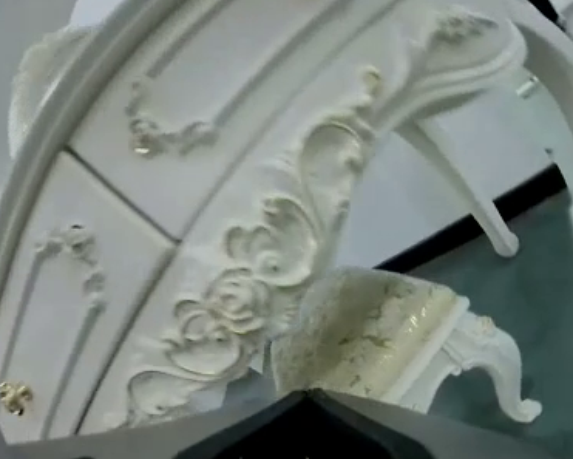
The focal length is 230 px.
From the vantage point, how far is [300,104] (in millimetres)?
136

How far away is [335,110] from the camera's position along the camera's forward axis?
133 mm

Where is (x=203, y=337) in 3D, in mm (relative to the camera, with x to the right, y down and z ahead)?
(-53, 65, 131)

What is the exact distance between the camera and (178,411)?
128mm

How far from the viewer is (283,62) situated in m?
0.135

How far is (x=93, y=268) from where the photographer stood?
130mm

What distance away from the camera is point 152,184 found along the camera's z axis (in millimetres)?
137

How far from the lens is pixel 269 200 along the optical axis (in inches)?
5.25

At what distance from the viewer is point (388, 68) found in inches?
5.12

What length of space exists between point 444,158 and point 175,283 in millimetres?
597

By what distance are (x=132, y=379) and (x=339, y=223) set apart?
0.578 feet

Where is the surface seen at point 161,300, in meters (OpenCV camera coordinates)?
(-0.079, 0.042, 0.134)

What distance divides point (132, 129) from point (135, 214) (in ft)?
0.179

